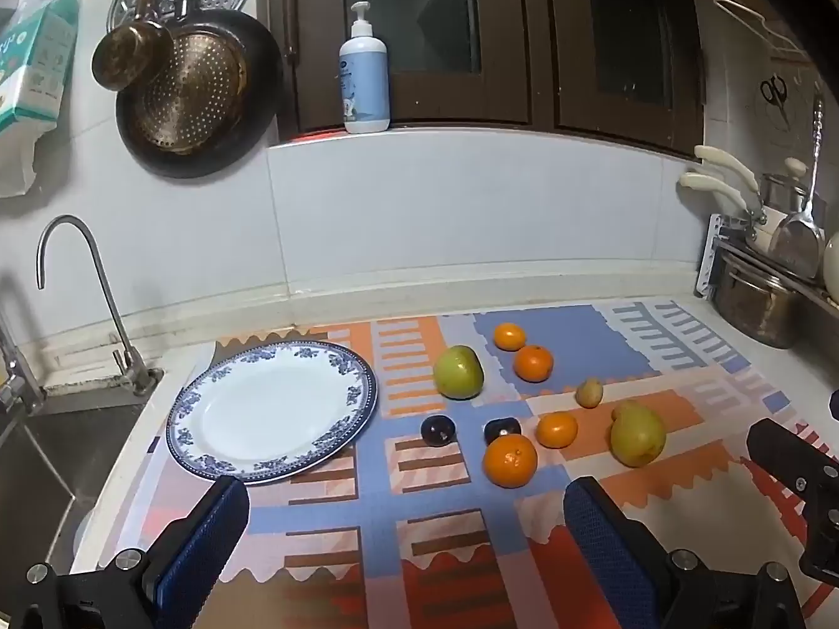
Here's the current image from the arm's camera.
### Find the depth of the green apple at pixel x=458, y=372. Round it.
34 cm

### The green apple at pixel x=458, y=372 — how wide is it in reality? Round it.
5 cm

### How far is the small yellowish fruit at pixel x=588, y=393 from the patterned mat at pixel x=442, y=570? Round it.
21 cm

### please estimate depth for the blue-rimmed white plate at pixel x=273, y=411
Round it.
36 cm

### Estimate depth: the patterned mat at pixel x=442, y=570. Round it.
22 cm

### Next: the large yellow-green fruit at pixel x=636, y=433 or the soap bottle at pixel x=365, y=71, which is closer to the camera?
the large yellow-green fruit

### Looking at this photo, what's the depth of the small yellowish fruit at pixel x=588, y=393? Round it.
33 cm

